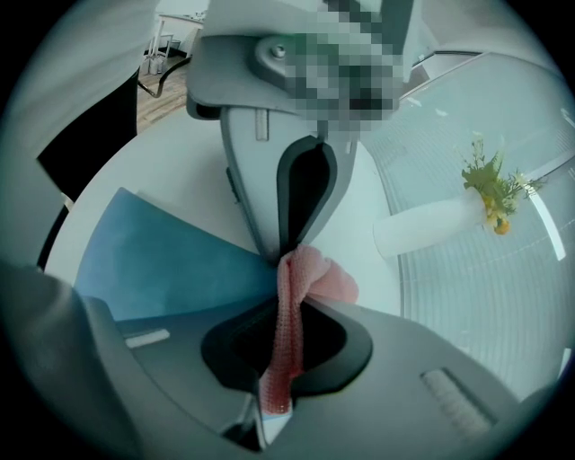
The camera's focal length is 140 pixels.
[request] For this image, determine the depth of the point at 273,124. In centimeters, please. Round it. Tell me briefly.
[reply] The distance between the lens and the point at 273,124 is 7 centimetres.
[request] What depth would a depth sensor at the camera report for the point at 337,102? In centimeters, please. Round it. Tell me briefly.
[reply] Relative to the camera, the point at 337,102 sits at a depth of 7 centimetres.
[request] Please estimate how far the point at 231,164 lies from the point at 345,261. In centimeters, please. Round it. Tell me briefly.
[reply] As the crow flies, the point at 231,164 to the point at 345,261 is 20 centimetres.
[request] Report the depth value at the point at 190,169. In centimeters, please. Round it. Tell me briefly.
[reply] The distance from the camera to the point at 190,169 is 10 centimetres.
